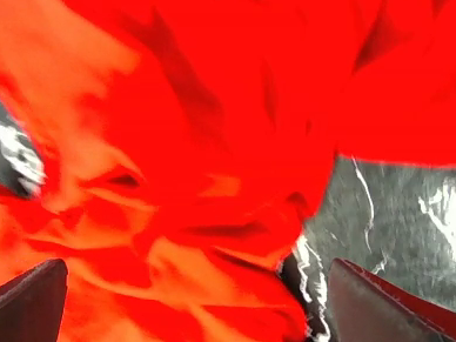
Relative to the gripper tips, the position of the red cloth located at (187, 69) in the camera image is higher.
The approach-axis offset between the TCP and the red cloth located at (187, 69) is 13 cm.
